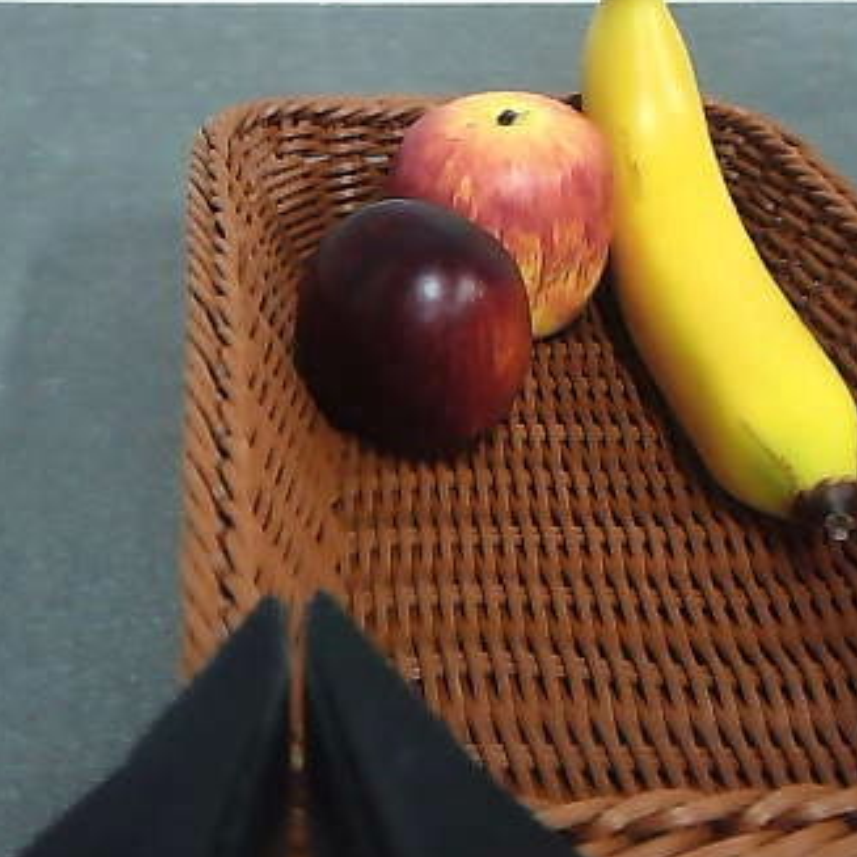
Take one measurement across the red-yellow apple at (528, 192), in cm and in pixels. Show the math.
Physical size: about 6.9 cm
Edge pixels: (443, 104), (603, 271)
Size in pixels = sqrt((603 - 443)^2 + (271 - 104)^2) = 231 px
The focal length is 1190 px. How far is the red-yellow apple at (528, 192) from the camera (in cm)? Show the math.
Depth = focal length * physical size / size in pixels = 1190 * 6.9 / 231 = 35.5 cm
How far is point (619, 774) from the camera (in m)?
0.242
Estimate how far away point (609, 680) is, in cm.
26.3
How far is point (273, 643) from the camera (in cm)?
10.9
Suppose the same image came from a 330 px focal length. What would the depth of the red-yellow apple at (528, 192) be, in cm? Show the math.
Depth = focal length * physical size / size in pixels = 330 * 6.9 / 231 = 9.9 cm
